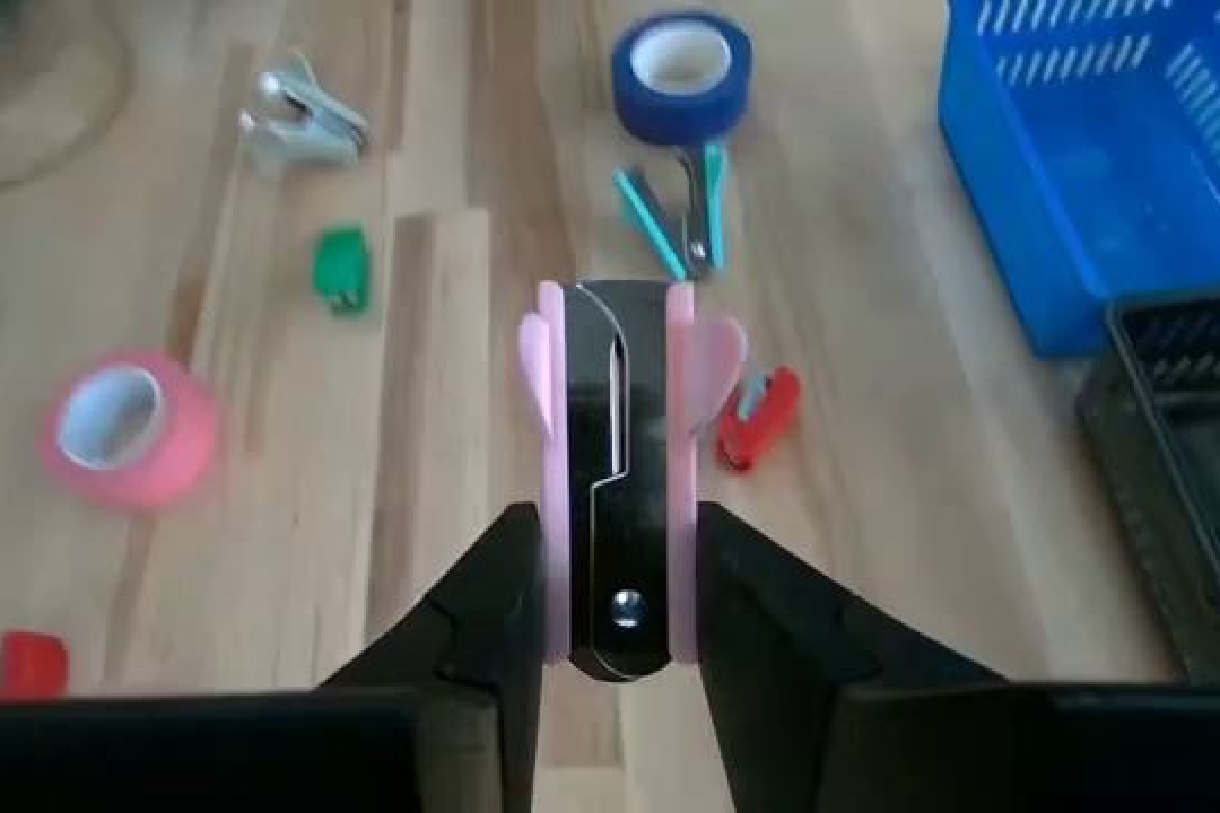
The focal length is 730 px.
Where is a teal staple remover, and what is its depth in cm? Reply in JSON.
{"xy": [687, 238], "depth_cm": 29.8}
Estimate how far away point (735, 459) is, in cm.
25.3
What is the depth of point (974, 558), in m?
0.241
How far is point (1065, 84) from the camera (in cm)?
31.2
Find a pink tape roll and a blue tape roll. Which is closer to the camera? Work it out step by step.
Pink tape roll: pixel (100, 441), depth ≈ 29.5 cm
Blue tape roll: pixel (683, 53), depth ≈ 33.0 cm
Compare the depths: 29.5 < 33.0
Closer: pink tape roll
